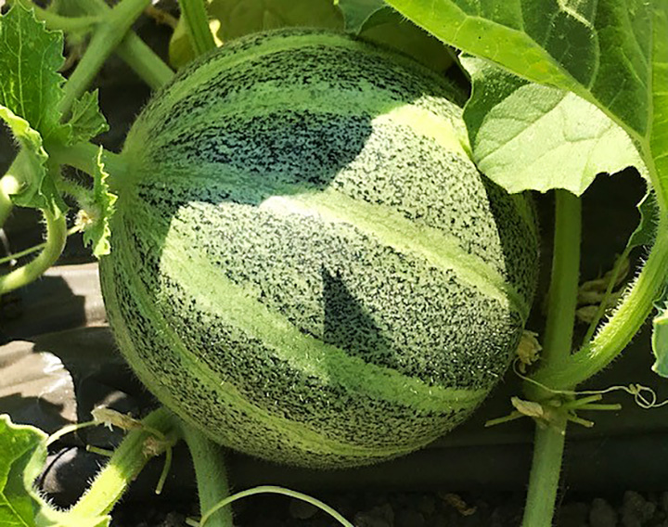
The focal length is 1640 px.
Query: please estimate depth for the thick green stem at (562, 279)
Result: 0.566 metres
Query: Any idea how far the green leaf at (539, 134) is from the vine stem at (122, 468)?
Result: 0.181 metres
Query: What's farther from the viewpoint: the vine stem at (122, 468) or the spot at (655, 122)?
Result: The vine stem at (122, 468)
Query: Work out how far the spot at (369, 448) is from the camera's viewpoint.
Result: 0.525 metres
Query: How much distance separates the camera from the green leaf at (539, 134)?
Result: 0.510 metres
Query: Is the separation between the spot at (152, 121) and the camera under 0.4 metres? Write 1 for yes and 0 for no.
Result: 0
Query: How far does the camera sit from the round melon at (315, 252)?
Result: 0.489 metres
